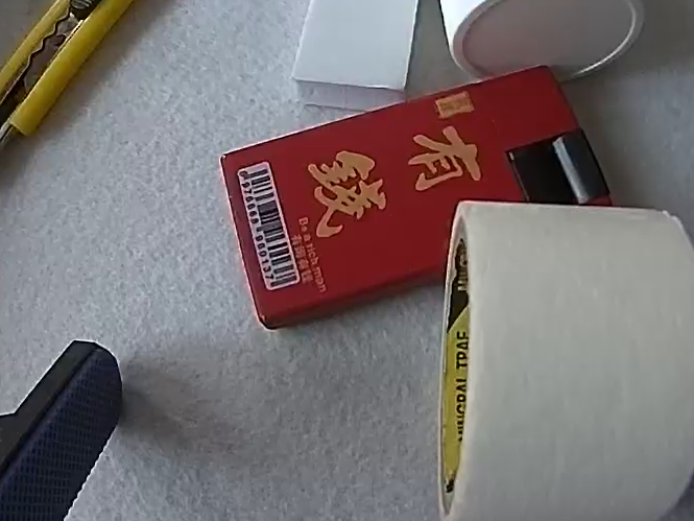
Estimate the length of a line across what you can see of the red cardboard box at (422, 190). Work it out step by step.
True span ~ 6.7 cm
Edge pixels: (239, 243), (587, 143)
Span in pixels = sqrt((587 - 239)**2 + (243 - 143)**2) = 362 px
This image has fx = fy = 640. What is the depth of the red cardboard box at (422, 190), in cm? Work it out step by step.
Distance = focal length * true span / span in pixels = 640 * 6.7 / 362 = 11.8 cm
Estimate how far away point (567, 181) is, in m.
0.116
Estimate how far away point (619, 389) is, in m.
0.071
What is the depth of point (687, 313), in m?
0.075
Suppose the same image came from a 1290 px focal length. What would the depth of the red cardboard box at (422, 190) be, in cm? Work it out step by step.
Distance = focal length * true span / span in pixels = 1290 * 6.7 / 362 = 23.9 cm
